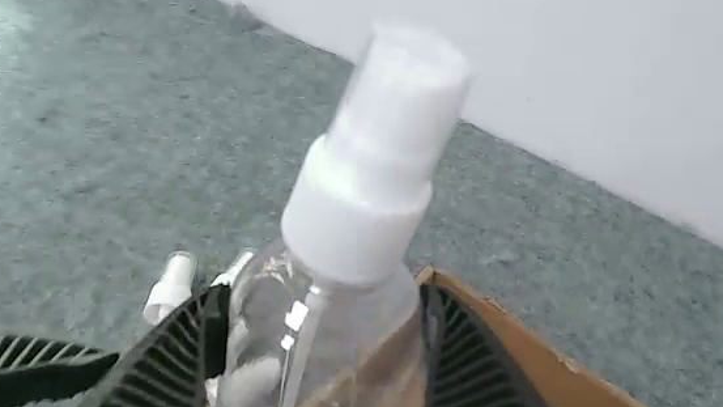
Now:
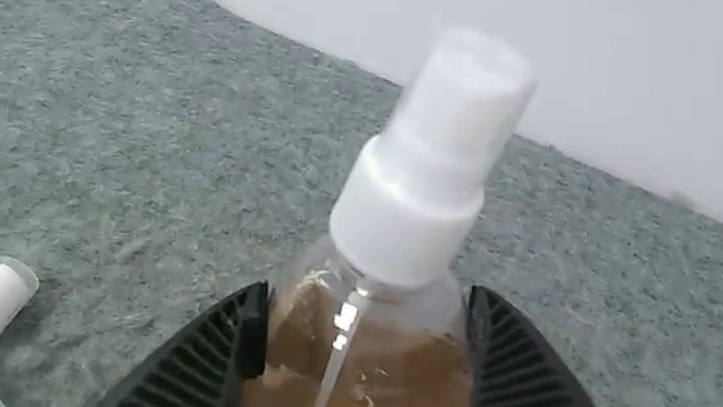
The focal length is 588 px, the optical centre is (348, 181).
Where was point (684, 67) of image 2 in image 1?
[688, 135]
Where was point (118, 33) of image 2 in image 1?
[282, 88]
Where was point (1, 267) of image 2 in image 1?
[248, 253]
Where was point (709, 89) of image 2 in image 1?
[706, 151]
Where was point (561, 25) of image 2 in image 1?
[600, 99]
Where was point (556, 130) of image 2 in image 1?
[595, 169]
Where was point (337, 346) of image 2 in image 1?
moved
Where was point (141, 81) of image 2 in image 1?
[303, 128]
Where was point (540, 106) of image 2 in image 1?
[584, 152]
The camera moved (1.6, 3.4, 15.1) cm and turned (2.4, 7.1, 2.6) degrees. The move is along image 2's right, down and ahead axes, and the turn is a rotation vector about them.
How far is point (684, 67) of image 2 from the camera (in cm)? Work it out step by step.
In image 1: (688, 135)
Lens distortion: small
Corrected for the turn = (688, 135) rotated by (-2.4, -7.1, -2.6) degrees = (594, 149)
Shift in x = 594 - 684 = -90 px
Pixels from centre = 594 - 348 = 246 px
Depth = (focal length * move right - pixels from centre * move ahead) / shift = (588 * 1.6 - 246 * 15.1) / (-90) = (940.8 - 3714.6) / (-90) = -2773.8 / (-90) = 30.8 cm
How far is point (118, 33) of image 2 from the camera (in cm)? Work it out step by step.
In image 1: (282, 88)
Lens distortion: small
Corrected for the turn = (282, 88) rotated by (-2.4, -7.1, -2.6) degrees = (204, 116)
Shift in x = 204 - 118 = 86 px
Pixels from centre = 204 - 348 = -144 px
Depth = (focal length * move right - pixels from centre * move ahead) / shift = (588 * 1.6 - (-144) * 15.1) / 86 = (940.8 - (-2174.4)) / 86 = 3115.2 / 86 = 36.2 cm
